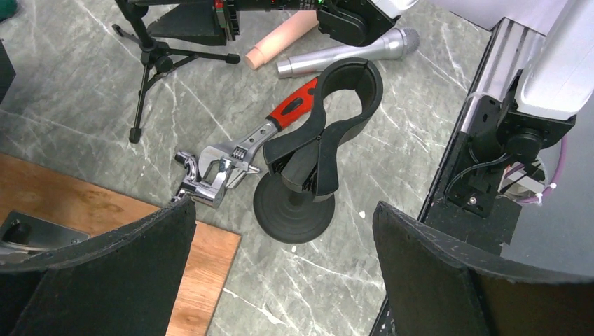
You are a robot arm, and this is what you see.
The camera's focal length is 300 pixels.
After swapping the silver microphone with the beige cylinder at (302, 22), is the silver microphone on the right or left side of the beige cylinder at (302, 22), as seen by the camera?
left
If the silver microphone and the beige cylinder at (302, 22) were accidentally swapped, on which side of the silver microphone would the beige cylinder at (302, 22) then be, right or left?
right
